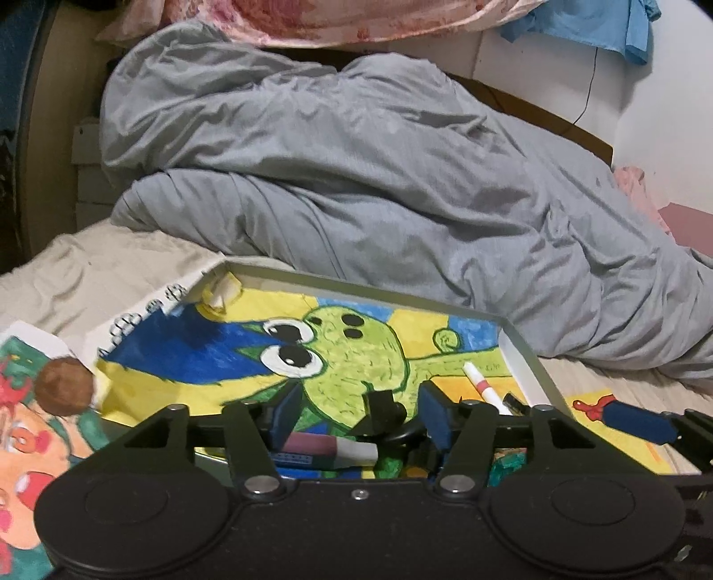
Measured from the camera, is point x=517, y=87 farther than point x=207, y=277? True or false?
True.

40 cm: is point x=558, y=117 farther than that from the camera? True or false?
True.

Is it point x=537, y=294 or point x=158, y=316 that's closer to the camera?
point x=158, y=316

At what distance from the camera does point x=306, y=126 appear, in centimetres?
43.6

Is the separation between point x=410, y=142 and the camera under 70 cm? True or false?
True.

